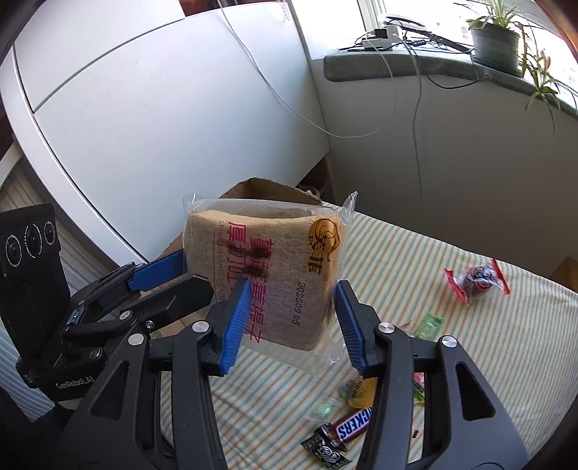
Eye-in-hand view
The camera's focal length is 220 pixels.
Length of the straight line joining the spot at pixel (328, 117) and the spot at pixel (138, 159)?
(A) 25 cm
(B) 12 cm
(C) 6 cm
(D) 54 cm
D
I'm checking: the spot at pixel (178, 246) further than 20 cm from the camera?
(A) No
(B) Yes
B
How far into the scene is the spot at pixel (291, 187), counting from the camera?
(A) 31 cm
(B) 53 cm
A
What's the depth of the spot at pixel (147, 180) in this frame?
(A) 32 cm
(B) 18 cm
A
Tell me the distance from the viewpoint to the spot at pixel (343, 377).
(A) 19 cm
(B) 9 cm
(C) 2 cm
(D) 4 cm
A
